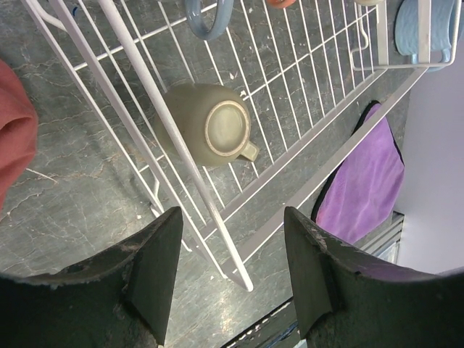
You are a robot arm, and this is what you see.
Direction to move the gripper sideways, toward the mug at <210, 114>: left.
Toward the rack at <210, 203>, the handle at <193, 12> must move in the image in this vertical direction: down.
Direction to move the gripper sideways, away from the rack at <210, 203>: right.
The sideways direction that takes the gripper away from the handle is right.
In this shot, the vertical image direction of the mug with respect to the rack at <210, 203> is up.
